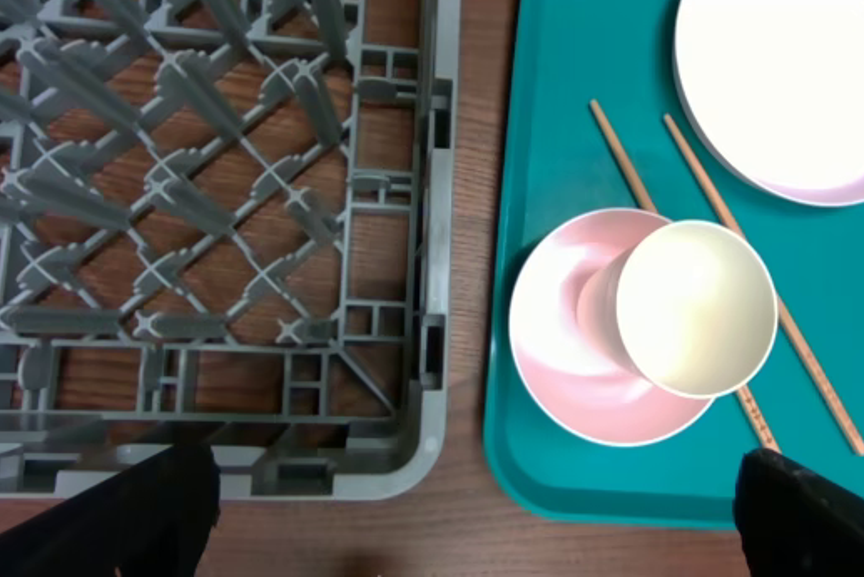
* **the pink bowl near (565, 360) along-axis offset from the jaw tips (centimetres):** 18.7
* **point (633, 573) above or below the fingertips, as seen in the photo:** below
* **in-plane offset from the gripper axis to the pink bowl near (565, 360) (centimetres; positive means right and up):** [4.9, -10.7]
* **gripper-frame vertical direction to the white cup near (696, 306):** down
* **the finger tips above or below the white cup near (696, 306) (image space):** below
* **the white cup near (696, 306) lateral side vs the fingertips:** right
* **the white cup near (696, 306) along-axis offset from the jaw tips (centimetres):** 14.5
